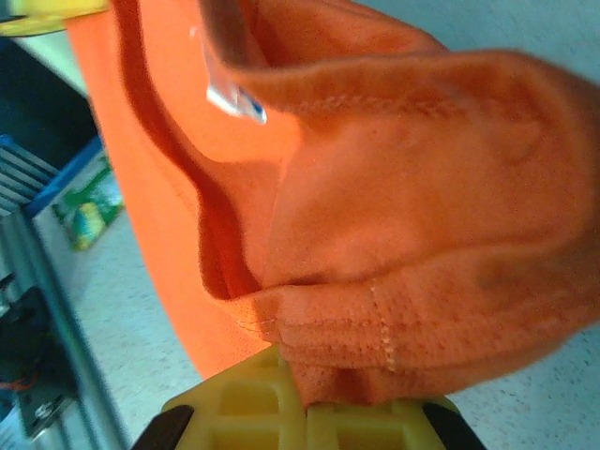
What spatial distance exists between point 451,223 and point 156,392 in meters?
0.390

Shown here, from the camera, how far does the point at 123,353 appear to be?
1.343 feet

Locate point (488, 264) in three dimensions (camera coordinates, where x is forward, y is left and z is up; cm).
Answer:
(6.3, -3.2, -0.6)

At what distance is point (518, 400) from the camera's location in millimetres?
253

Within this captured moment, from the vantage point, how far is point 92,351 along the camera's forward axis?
0.430m

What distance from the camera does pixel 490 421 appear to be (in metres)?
0.254

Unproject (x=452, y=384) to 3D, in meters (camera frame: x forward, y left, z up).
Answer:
(0.064, -0.026, -0.027)

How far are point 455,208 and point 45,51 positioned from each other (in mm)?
526

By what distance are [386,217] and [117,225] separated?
52.1cm

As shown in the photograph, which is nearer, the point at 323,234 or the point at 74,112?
the point at 323,234

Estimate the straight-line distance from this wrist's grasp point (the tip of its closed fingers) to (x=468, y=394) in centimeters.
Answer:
22.8

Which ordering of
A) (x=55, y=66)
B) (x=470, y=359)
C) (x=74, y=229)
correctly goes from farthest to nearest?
(x=74, y=229), (x=55, y=66), (x=470, y=359)

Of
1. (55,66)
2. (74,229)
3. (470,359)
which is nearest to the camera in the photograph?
(470,359)

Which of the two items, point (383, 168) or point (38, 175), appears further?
point (38, 175)

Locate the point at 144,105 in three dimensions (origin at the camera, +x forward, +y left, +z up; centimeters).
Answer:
(12.7, 5.4, 4.3)

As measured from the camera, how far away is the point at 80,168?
64.1 centimetres

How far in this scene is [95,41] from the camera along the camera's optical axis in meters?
0.152

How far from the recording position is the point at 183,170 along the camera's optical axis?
0.383ft

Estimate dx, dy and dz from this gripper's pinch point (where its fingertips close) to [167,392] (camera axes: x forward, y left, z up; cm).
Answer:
(27.3, 13.6, -13.0)

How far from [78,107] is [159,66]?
638mm

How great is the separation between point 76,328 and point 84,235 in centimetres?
12.8

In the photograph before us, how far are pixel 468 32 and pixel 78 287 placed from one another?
58.2 cm

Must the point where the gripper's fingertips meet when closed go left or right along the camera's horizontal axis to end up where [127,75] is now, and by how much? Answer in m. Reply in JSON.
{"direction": "left", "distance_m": 0.062}

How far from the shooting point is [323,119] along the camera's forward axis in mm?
77

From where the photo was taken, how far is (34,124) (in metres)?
0.608

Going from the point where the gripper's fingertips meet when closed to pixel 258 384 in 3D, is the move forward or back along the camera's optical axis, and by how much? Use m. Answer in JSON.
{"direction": "back", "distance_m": 0.022}

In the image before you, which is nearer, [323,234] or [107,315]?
[323,234]
